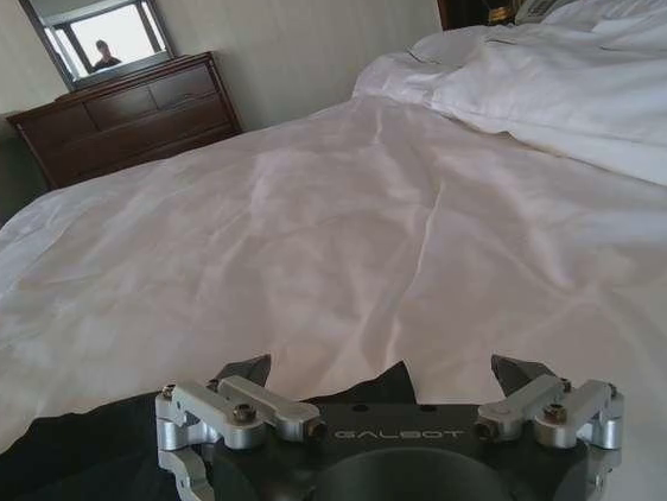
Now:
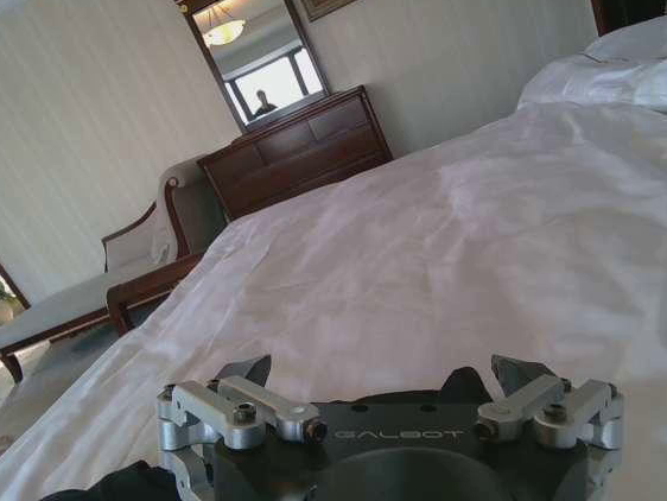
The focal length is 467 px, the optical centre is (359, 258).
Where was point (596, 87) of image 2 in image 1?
[407, 87]
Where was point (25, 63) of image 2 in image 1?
out of view
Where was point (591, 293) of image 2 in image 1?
[328, 298]
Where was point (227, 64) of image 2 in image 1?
[47, 6]
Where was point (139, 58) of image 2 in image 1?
out of view
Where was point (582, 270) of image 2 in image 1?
[329, 274]
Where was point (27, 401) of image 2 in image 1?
out of view
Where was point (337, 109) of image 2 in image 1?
[181, 75]
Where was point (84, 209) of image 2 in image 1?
out of view
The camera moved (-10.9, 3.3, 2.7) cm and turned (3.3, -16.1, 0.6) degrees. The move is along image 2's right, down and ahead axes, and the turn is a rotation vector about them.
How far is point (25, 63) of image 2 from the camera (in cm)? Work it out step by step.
In image 1: out of view, so can't triangulate
Estimated depth ~ 325.7 cm
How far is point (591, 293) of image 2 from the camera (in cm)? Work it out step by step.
In image 1: (328, 298)
Lens distortion: small
Corrected for the turn = (328, 298) rotated by (-3.3, 16.1, -0.6) degrees = (462, 326)
Parallax in x = 462 - 591 = -129 px
Pixels from centre = 462 - 359 = 103 px
Depth = (focal length * move right - pixels from centre * move ahead) / parallax = (467 * (-10.9) - 103 * 2.7) / (-129) = (-5090.3 - 278.1) / (-129) = -5368.4 / (-129) = 41.6 cm
